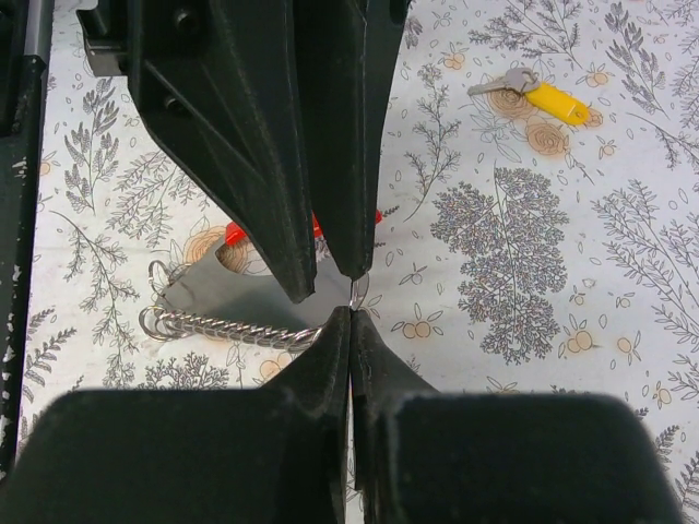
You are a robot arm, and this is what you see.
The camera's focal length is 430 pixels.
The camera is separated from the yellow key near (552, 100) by 30.3 cm.
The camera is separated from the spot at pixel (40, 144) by 29.0 cm.
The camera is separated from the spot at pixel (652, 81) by 31.5 cm.
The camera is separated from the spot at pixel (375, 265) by 26.4 cm.
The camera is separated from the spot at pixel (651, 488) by 3.0 cm.
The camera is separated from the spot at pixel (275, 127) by 10.4 cm.
